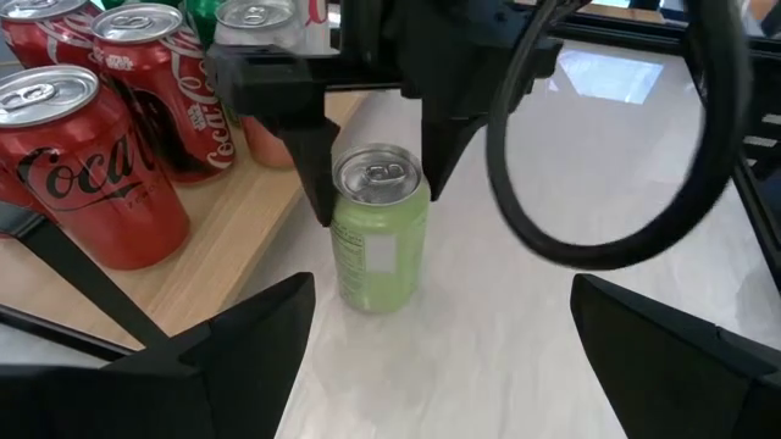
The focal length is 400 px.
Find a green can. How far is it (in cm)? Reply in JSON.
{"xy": [378, 224], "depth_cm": 22.4}
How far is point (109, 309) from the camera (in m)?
0.172
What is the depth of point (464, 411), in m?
0.261
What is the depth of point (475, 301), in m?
0.315
